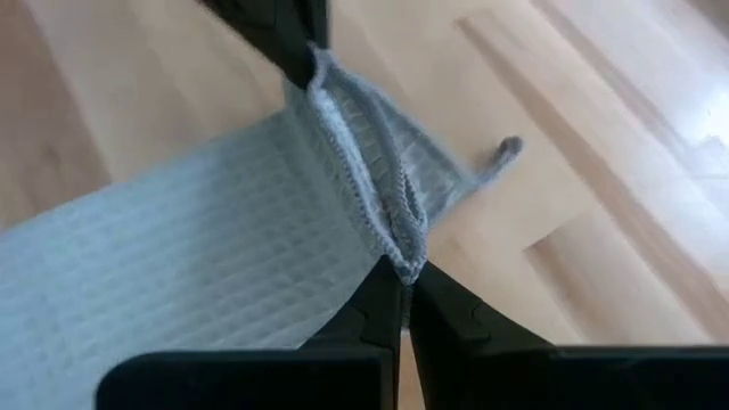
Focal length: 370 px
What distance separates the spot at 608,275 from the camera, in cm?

Approximately 15.1 centimetres

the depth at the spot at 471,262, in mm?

Approximately 148 millimetres

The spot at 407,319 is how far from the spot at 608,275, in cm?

Approximately 10.6 centimetres

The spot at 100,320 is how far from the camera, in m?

Approximately 0.125 metres

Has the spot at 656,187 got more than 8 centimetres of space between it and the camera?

Yes

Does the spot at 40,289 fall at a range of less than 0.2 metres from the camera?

Yes

